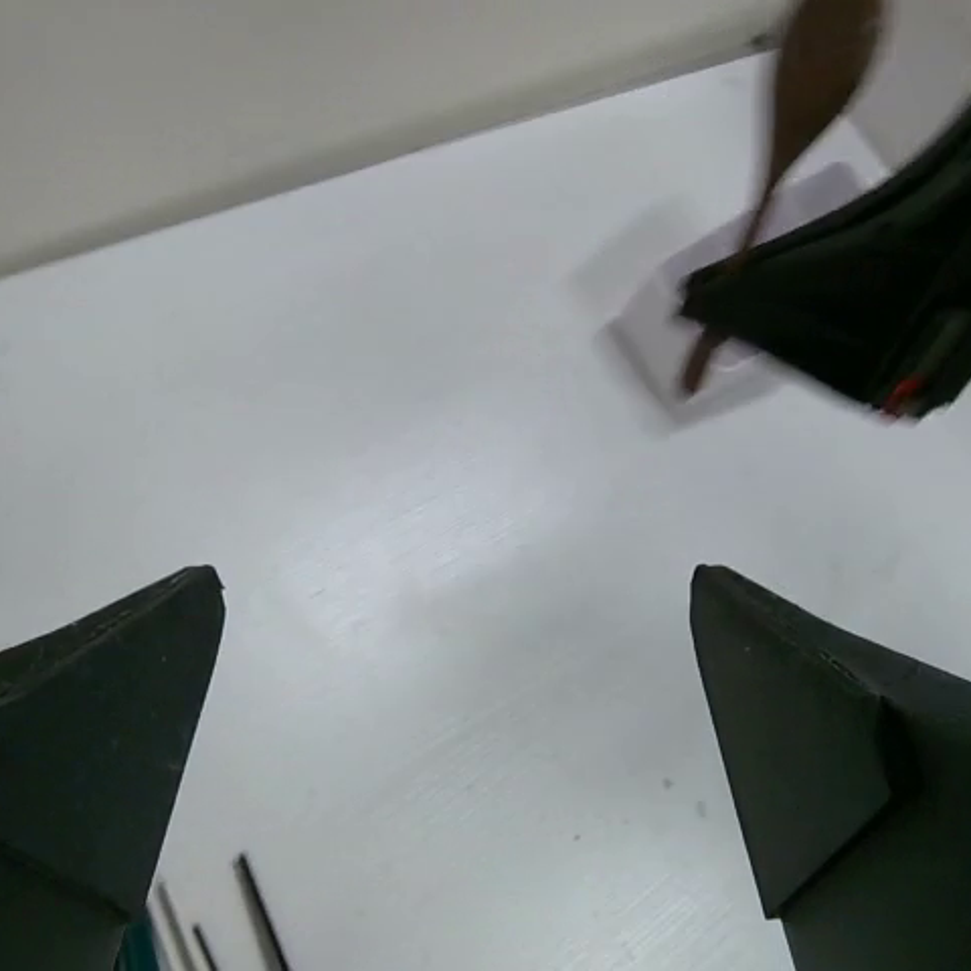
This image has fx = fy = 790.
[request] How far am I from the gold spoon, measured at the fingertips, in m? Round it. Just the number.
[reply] 0.23
